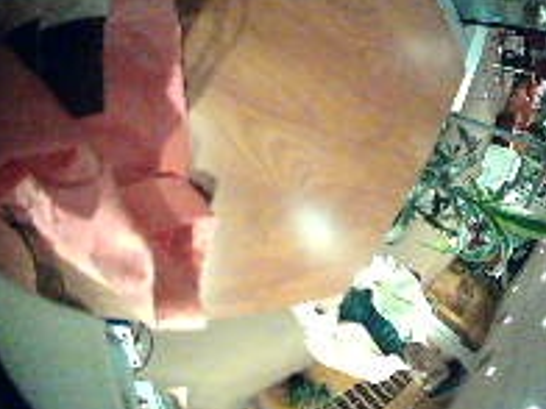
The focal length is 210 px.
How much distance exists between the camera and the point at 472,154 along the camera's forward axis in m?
0.525

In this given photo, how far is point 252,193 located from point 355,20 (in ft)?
0.726

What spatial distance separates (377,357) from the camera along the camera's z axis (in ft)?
2.232

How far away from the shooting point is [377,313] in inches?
30.70

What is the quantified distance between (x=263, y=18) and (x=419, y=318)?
3.612ft

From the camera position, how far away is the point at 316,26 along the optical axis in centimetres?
15.1

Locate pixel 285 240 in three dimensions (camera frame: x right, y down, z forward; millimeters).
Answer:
(16, 50, 292)

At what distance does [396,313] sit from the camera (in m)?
0.756

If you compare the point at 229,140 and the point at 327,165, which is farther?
the point at 327,165

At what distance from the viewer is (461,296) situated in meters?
4.347

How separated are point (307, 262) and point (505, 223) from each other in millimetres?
538

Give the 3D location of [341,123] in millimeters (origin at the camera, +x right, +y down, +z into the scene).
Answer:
(78, -95, 224)

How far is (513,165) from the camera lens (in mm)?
2079

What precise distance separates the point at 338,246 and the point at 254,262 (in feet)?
0.502

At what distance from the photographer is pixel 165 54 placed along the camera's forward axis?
0.123m

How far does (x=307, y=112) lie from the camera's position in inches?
7.93

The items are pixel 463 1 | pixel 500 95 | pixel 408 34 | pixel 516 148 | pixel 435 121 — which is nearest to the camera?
pixel 408 34

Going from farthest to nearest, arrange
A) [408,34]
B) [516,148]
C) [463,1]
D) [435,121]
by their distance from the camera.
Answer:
[516,148] > [463,1] > [435,121] > [408,34]

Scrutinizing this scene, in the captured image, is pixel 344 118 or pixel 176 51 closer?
pixel 176 51

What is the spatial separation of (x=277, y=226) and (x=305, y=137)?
0.118m

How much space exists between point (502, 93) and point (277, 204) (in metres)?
4.799

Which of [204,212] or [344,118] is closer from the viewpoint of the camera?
[204,212]

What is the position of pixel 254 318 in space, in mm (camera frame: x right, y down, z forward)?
(-197, 1024, 1825)
